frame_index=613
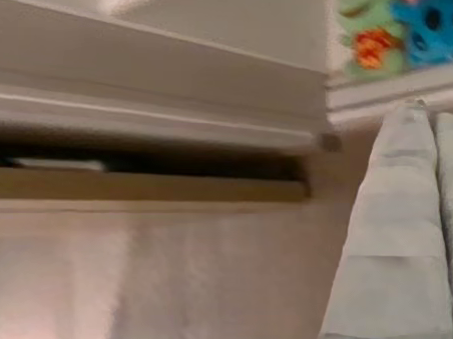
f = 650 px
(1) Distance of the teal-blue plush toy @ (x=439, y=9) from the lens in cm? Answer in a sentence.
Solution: The distance between the lens and the teal-blue plush toy @ (x=439, y=9) is 91.6 centimetres.
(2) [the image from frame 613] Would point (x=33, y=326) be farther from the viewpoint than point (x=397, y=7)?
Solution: Yes
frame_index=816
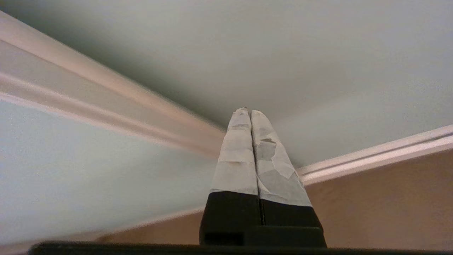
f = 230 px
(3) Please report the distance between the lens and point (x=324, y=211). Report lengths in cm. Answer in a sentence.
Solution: From the viewpoint of this photo, point (x=324, y=211) is 74.8 centimetres away.
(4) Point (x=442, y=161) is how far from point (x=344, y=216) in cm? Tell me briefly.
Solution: From point (x=344, y=216) to point (x=442, y=161) it is 32.8 centimetres.
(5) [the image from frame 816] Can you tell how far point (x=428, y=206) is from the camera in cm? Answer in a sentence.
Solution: The estimated depth of point (x=428, y=206) from the camera is 65.3 centimetres.
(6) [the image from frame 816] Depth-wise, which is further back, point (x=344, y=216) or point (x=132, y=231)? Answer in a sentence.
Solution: Ranking point (x=344, y=216) and point (x=132, y=231) by depth, the farther comes out as point (x=132, y=231).
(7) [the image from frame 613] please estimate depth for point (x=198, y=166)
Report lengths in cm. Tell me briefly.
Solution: Point (x=198, y=166) sits 125.6 centimetres from the camera.
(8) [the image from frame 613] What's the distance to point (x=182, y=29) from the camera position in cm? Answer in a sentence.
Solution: The distance between the camera and point (x=182, y=29) comes out to 99.5 centimetres.
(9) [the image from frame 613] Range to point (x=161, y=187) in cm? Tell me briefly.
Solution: Looking through the camera, point (x=161, y=187) is about 109.1 centimetres away.
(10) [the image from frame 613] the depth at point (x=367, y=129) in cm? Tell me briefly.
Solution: The distance from the camera to point (x=367, y=129) is 119.1 centimetres.
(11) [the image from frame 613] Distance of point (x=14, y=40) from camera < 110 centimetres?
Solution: Yes
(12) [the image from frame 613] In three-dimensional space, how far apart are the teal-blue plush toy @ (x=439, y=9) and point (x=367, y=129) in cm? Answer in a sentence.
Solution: The vector from the teal-blue plush toy @ (x=439, y=9) to point (x=367, y=129) has a length of 32.4 centimetres.
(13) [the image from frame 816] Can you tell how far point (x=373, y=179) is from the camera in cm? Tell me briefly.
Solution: The distance between the lens and point (x=373, y=179) is 71.9 centimetres.
